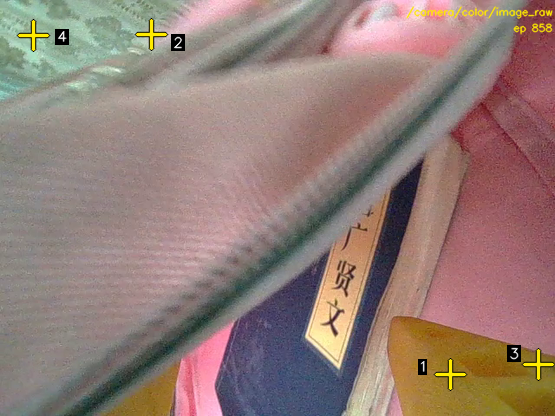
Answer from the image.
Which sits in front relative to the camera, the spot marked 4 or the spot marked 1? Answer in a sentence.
Looking at the spot marked 4 and the spot marked 1, the camera sits closer to the spot marked 1.

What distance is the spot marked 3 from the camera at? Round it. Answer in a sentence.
The camera is separated from the spot marked 3 by 0.06 m.

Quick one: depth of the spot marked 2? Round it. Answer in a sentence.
The depth at the spot marked 2 is 0.52 m.

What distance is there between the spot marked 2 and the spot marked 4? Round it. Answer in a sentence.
The direct distance between the spot marked 2 and the spot marked 4 works out to 0.19 m.

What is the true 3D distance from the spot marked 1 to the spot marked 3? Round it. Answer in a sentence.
Going straight from the spot marked 1 to the spot marked 3 covers 0.02 m.

